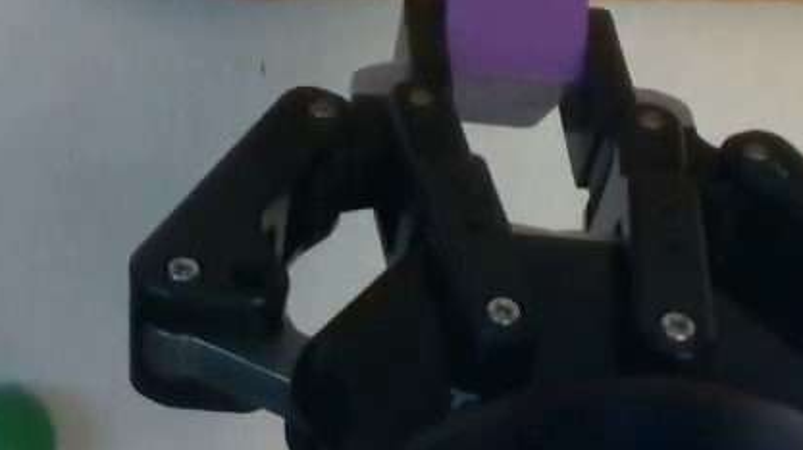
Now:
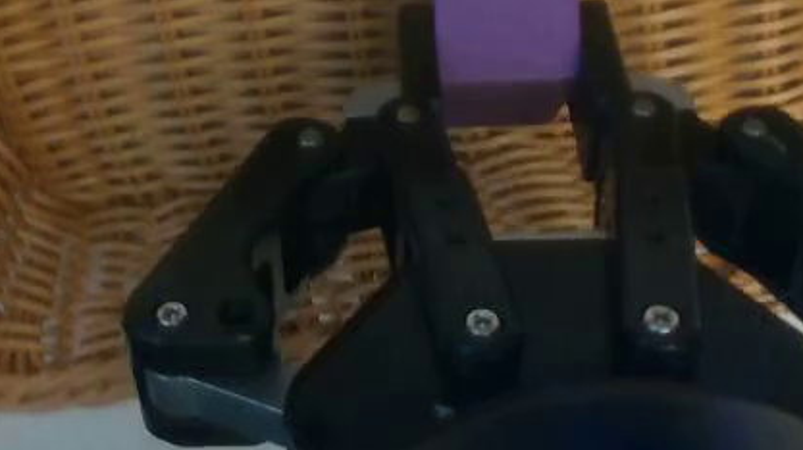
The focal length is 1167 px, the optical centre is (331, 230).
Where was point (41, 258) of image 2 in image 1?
out of view
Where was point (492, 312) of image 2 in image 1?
moved
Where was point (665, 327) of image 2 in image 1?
moved
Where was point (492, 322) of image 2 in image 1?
moved
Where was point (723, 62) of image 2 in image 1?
out of view
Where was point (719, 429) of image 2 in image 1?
on the gripper
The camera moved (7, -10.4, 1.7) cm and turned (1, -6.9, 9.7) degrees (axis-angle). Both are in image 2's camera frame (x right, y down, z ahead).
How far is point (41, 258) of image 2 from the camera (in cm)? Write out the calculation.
In image 1: out of view, so can't triangulate
Depth: about 31.9 cm
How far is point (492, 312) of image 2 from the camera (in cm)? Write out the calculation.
In image 1: it moved, so can't triangulate
Depth: about 13.9 cm
